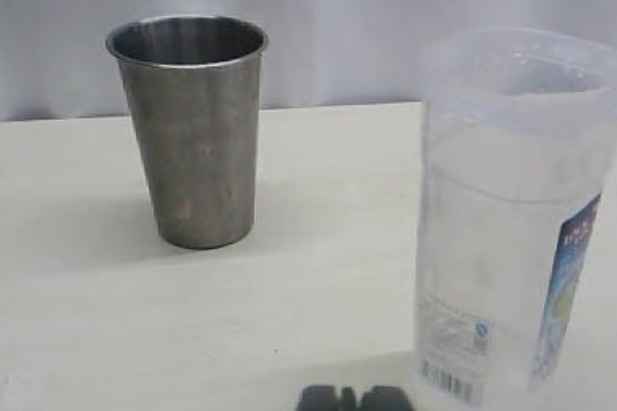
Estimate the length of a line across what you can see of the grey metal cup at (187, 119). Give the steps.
Real size ≈ 14.1 cm
Endpoints: (187, 16), (187, 246)
Size in pixels = 246 - 16 = 230 px
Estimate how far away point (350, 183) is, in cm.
58.7
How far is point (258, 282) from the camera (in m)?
0.478
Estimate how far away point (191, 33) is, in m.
0.493
